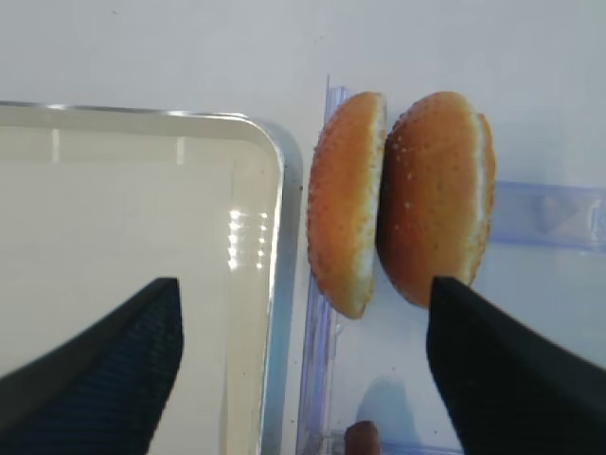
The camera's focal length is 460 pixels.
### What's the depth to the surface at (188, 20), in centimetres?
27.4 cm

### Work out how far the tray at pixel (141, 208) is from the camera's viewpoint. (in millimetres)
274 mm

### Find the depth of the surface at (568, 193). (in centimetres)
25.0 cm

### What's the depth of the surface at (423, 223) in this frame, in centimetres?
17.1 cm

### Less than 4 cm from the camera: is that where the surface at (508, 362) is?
no

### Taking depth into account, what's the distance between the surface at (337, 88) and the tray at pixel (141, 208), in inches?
5.3 in

